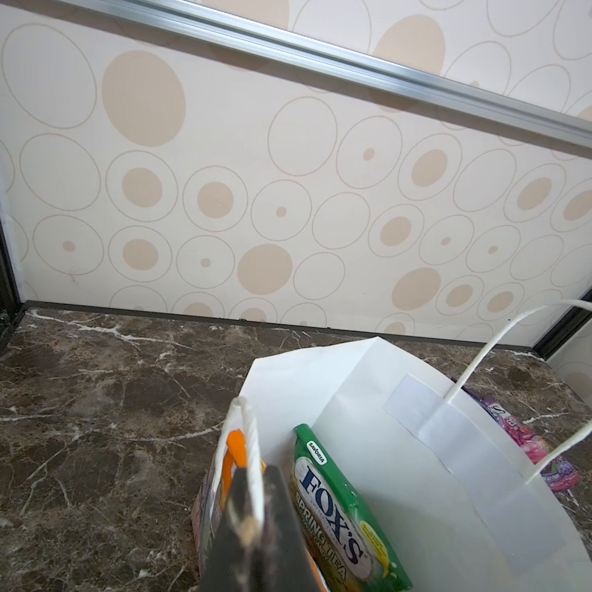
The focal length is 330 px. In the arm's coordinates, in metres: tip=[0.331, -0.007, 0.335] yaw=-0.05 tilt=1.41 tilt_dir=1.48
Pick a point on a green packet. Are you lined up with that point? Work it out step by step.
Green packet: pixel (350, 549)
Where the gripper would land, going straight down: (252, 487)
Offset right in the image ≈ 0.122 m
Offset up in the image ≈ 0.054 m (measured in the arm's xy plane; from this camera angle, the point appears below the landing spot)
Image right, in the arm's axes = (cos(yaw), sin(yaw)) = (cos(-0.05), sin(-0.05)) = (0.999, -0.050)
Image up, in the arm's axes = (-sin(yaw), cos(yaw)) = (0.050, 0.999)
Move = offset right × image right + offset up × image up = 0.122 × (0.999, -0.050) + 0.054 × (0.050, 0.999) = (0.125, 0.048) m
Goal = tip + move = (0.331, -0.007) + (0.125, 0.048) = (0.456, 0.041) m
Distance to move = √(0.125² + 0.048²) = 0.134 m
Lined up (within 0.02 m)? 0.134 ≥ 0.02, so no
